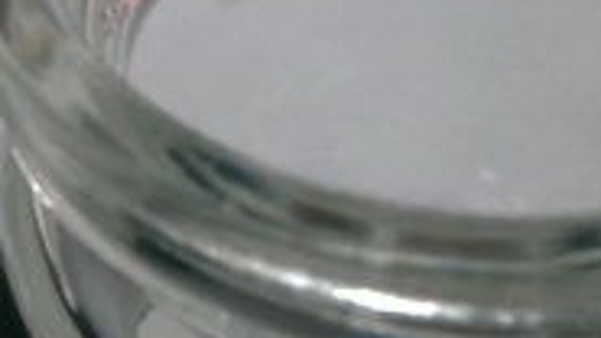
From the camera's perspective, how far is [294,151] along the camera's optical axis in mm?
175

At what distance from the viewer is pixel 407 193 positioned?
165 mm

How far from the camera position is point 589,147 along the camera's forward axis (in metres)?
0.171

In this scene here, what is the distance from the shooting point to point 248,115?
0.600 feet

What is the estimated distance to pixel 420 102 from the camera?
0.599 feet

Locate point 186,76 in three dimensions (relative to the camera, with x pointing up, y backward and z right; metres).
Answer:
(0.024, -0.191, -0.029)

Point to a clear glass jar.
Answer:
[475,232]

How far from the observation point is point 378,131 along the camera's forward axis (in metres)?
0.177

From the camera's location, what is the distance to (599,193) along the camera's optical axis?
0.531 ft

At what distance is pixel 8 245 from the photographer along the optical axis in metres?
0.083

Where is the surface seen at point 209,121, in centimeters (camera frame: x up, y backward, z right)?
(1.1, -18.3, -2.2)
